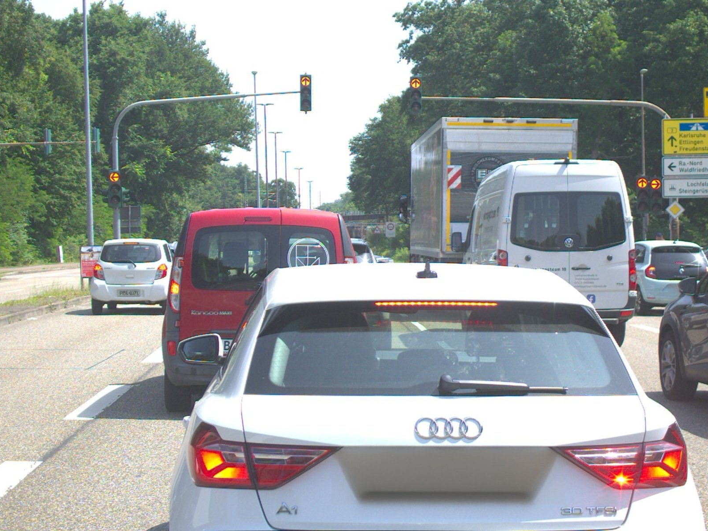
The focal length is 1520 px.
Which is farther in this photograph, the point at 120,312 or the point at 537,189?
the point at 120,312

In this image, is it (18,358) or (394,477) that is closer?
(394,477)

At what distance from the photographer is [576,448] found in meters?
4.50

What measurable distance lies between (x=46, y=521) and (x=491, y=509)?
4236 mm

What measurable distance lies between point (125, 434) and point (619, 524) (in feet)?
25.0

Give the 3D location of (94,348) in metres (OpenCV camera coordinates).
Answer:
(-3.57, 1.14, 20.80)

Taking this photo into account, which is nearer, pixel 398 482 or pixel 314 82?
pixel 398 482

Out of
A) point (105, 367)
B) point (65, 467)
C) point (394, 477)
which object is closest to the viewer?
point (394, 477)

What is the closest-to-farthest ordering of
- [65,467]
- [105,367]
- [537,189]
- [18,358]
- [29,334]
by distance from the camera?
[65,467], [105,367], [18,358], [537,189], [29,334]

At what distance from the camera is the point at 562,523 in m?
4.48

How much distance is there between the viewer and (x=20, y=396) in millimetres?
14528

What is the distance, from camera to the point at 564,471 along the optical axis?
4487mm

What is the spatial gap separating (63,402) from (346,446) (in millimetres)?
9941

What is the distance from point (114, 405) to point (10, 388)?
81.1 inches

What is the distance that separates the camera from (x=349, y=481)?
4465mm

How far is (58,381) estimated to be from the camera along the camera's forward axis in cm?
1607

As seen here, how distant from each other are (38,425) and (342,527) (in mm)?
8219

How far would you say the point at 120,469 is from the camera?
9.94 m

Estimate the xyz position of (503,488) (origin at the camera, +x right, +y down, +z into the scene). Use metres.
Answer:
(0.44, 0.65, 4.48)

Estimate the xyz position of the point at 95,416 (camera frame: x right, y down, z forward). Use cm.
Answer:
(-220, 128, 1290)

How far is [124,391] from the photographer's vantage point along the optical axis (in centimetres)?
1504

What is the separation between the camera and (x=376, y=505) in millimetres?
4453

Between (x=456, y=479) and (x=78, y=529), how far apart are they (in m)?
3.87
